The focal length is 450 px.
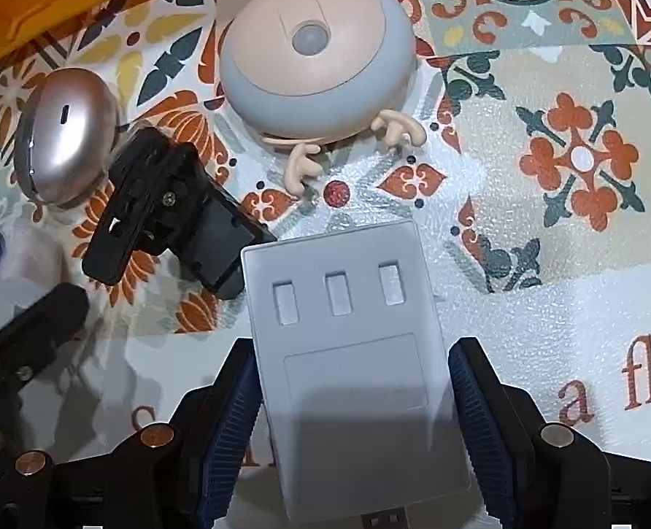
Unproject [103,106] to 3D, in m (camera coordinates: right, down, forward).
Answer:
(-0.094, -0.064, 0.163)

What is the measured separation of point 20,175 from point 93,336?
2.99 inches

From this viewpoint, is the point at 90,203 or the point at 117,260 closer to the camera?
the point at 117,260

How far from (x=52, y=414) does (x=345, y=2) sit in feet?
0.68

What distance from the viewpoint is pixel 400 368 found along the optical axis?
0.11 meters

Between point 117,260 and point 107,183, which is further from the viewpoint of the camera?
point 107,183

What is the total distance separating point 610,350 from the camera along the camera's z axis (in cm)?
13.2

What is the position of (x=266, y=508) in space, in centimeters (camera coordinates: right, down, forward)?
(-2.3, 8.9, 14.7)

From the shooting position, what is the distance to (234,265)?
140mm

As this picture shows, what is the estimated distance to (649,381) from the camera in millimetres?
127

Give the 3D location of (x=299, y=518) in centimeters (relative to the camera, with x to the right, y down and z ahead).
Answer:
(-0.7, 6.4, 10.1)

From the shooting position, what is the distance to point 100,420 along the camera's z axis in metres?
0.16

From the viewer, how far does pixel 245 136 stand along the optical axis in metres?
0.17

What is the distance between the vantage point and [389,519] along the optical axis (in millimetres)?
138

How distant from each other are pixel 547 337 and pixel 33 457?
0.15 meters

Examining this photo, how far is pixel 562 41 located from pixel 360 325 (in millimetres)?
143

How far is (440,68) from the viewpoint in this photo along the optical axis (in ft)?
0.52

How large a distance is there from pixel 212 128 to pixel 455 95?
95 millimetres

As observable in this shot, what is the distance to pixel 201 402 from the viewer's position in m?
0.09

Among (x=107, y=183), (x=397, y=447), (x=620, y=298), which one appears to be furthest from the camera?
(x=107, y=183)

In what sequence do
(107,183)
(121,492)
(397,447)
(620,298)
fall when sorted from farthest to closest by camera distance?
(107,183), (620,298), (397,447), (121,492)

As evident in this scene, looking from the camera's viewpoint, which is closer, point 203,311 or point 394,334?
point 394,334

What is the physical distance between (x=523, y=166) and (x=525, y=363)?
0.07 m
